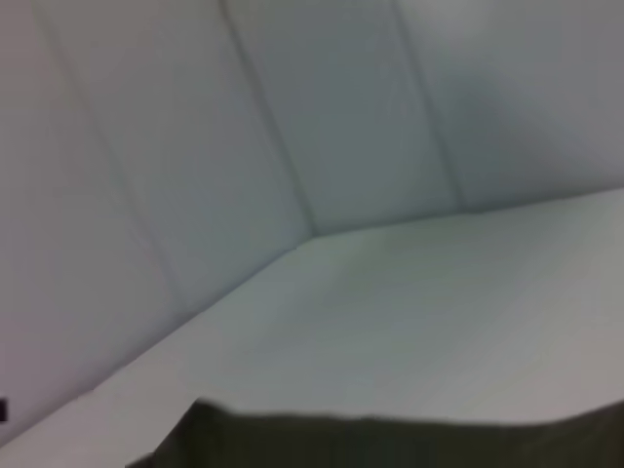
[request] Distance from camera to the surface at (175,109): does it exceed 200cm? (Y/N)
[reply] N
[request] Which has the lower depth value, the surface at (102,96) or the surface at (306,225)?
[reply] surface at (102,96)
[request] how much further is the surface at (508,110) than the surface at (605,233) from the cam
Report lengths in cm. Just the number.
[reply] 18.0
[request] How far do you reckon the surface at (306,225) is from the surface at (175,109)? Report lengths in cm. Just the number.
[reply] 38.6
